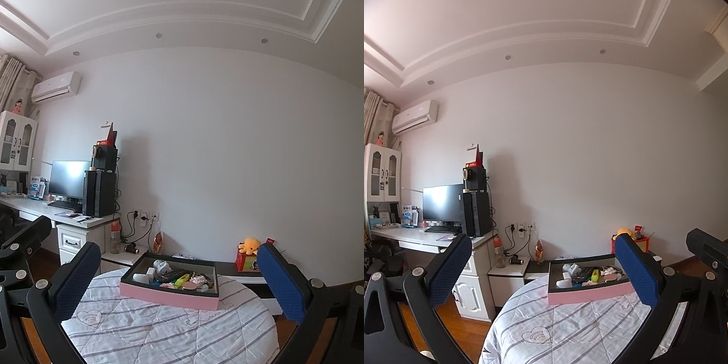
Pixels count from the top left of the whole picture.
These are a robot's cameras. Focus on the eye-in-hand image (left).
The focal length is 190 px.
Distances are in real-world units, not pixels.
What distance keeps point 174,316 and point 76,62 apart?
2.80 meters

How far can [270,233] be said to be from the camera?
4.885ft

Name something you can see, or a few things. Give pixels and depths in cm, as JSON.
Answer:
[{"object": "quilted round worktop", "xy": [166, 331], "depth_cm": 31.7}, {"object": "black remote", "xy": [170, 274], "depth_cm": 56.9}]

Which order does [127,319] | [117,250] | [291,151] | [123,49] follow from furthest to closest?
1. [123,49]
2. [291,151]
3. [117,250]
4. [127,319]

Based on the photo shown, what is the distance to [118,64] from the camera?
1.77m

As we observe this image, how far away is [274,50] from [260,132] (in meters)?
1.02

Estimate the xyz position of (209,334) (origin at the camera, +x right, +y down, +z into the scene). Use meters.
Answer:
(0.063, 0.340, 0.311)

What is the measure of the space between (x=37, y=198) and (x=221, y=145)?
2.08 metres

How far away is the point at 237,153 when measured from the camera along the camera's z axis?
1565 mm

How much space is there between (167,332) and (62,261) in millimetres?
1237

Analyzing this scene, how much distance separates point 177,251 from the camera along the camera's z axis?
5.151ft

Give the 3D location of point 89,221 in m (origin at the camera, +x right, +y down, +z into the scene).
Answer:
(-0.647, 0.272, 1.171)

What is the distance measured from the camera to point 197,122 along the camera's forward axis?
5.312 feet

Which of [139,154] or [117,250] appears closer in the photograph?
[117,250]

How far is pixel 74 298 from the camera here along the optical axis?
0.07 m

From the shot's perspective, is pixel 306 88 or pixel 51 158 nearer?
pixel 306 88

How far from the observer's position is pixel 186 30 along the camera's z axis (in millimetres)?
1410

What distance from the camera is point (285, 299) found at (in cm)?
7.1
